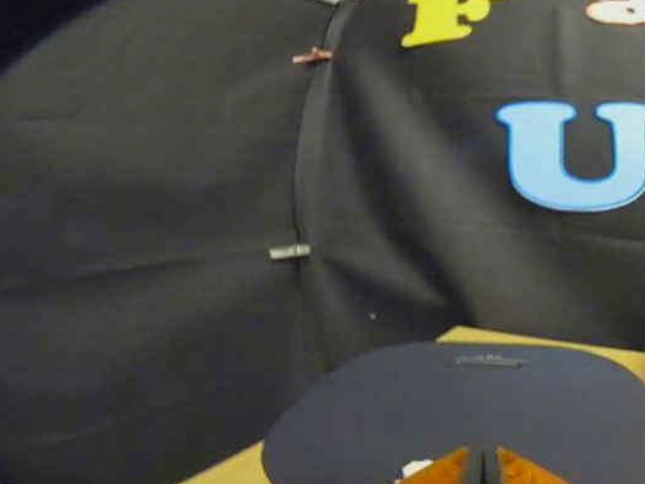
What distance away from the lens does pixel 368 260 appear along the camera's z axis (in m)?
0.966

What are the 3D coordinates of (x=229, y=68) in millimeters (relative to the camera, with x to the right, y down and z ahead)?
(-273, -476, 874)

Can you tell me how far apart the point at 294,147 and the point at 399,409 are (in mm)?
924

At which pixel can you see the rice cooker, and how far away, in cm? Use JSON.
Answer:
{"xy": [483, 414], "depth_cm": 16.9}

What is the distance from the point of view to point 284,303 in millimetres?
1028

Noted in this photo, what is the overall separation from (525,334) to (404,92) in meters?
0.687

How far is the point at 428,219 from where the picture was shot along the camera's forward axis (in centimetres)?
83.8

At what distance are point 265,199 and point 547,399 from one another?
88.5 centimetres

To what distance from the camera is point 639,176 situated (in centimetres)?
55.8

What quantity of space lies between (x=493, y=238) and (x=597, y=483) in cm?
71.3

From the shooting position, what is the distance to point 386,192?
89.2 cm

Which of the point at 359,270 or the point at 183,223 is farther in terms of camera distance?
the point at 359,270

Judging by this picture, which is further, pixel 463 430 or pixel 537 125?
pixel 537 125

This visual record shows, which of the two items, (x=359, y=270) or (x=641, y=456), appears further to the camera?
(x=359, y=270)

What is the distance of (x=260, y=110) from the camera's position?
948mm

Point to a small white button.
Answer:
(415, 468)

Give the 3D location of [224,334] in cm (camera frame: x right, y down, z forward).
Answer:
(-25.0, 23.5, 92.1)

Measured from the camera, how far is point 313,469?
0.156 metres

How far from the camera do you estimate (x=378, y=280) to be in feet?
3.167
